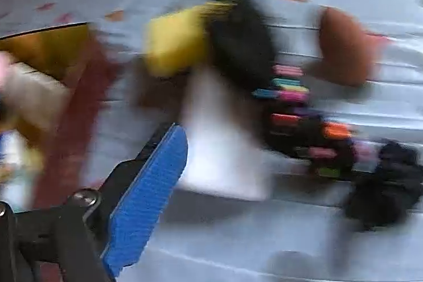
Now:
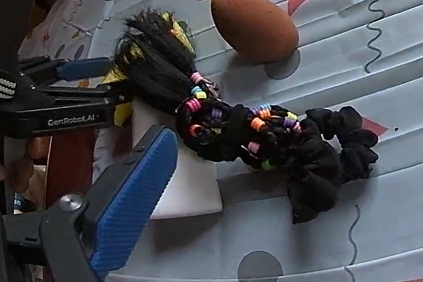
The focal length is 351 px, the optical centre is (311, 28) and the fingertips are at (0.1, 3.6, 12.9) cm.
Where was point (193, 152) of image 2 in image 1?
[257, 138]
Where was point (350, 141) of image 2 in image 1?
[408, 177]
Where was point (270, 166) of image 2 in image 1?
[333, 174]
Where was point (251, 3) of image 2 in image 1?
[357, 26]
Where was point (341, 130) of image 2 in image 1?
[402, 165]
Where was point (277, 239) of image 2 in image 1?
[315, 244]
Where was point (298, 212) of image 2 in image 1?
[344, 225]
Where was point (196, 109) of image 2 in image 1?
[291, 100]
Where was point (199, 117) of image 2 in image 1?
[285, 108]
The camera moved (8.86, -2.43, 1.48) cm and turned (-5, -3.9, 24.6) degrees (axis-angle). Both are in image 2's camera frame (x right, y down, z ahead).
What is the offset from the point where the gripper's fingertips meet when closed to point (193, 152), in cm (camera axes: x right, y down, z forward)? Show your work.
Match in image 1: (257, 138)
Lens distortion: too large to triangulate
Depth ≈ 21.6 cm
Right of the camera ≈ -8.0 cm
Down from the camera ≈ 8.4 cm
Offset = (right, down, depth) - fingertips = (-8.0, 8.4, 21.6) - (0.1, 3.6, 12.9) = (-8.1, 4.8, 8.7) cm
If I closed now, would that point be between the fingertips? no
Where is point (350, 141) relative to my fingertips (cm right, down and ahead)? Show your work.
Match in image 1: (408, 177)
Lens distortion: too large to triangulate
Depth ≈ 18.5 cm
Right of the camera ≈ 2.2 cm
Down from the camera ≈ 6.2 cm
Offset = (right, down, depth) - fingertips = (2.2, 6.2, 18.5) - (0.1, 3.6, 12.9) = (2.1, 2.6, 5.6) cm
If I closed now, would that point be between the fingertips? no
